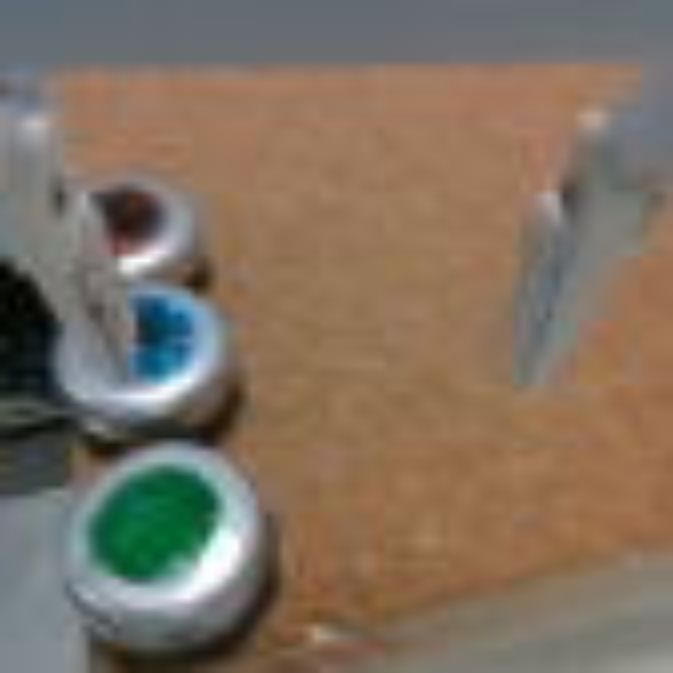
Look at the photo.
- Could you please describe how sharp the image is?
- Blurry and low in resolution.
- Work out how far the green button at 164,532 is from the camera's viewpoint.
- about 28 centimeters
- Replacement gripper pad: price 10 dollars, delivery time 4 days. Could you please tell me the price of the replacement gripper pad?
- The replacement gripper pad costs 10 dollars.
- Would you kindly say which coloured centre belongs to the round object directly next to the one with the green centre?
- The round object next to the green-centred one has a blue centre.
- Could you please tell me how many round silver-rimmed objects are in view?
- There are three round silver-rimmed objects in view.
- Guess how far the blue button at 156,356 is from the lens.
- about 32 centimeters
